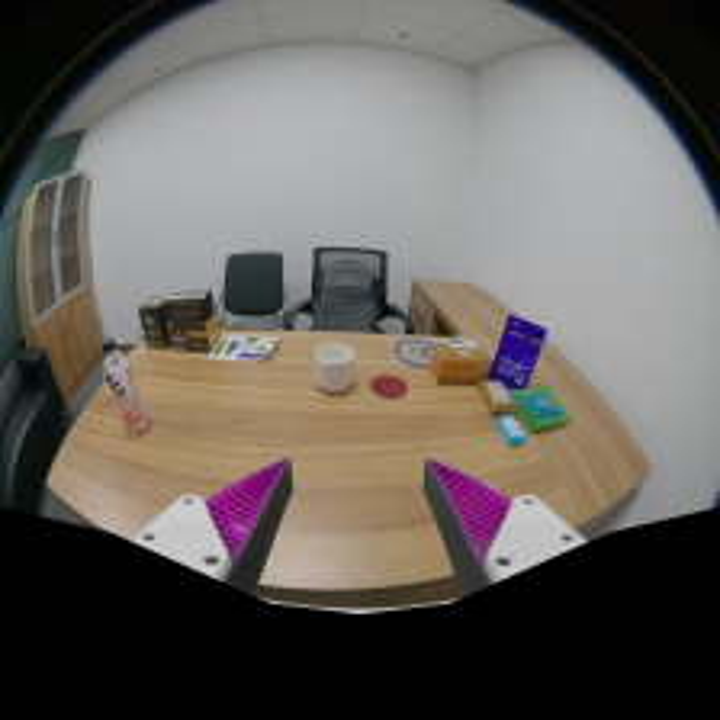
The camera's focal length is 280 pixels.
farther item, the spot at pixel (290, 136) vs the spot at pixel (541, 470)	The spot at pixel (290, 136).
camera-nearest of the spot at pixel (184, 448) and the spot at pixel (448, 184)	The spot at pixel (184, 448).
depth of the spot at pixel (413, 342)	89 centimetres.
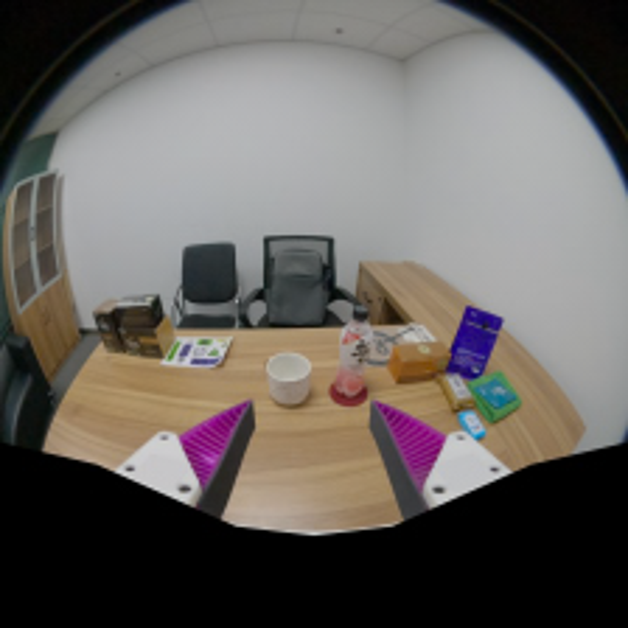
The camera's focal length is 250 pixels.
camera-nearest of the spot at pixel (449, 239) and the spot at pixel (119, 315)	The spot at pixel (119, 315).
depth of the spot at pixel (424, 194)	140 centimetres.
